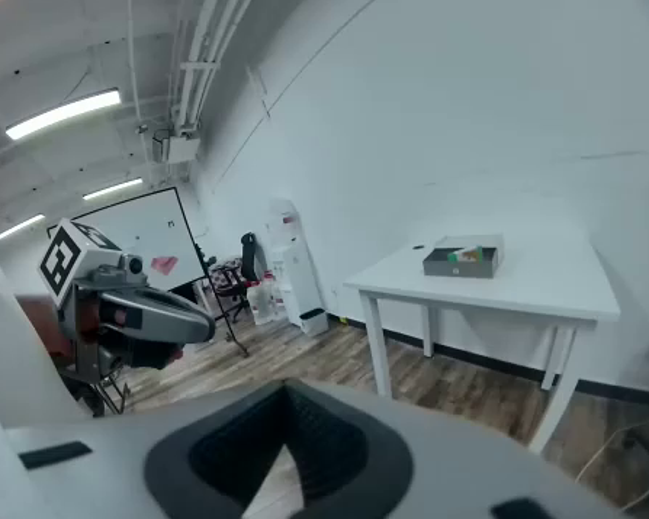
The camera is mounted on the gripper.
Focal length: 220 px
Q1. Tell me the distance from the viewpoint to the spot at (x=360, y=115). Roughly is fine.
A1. 1.1 metres

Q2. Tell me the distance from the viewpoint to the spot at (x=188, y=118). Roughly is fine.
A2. 2.0 metres

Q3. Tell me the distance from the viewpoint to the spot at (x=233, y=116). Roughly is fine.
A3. 2.0 metres

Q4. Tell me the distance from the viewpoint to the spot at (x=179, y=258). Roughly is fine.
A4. 1.5 metres

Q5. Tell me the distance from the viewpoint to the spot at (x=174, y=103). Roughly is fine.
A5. 1.9 metres

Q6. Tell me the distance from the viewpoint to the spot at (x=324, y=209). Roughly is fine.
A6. 1.6 metres

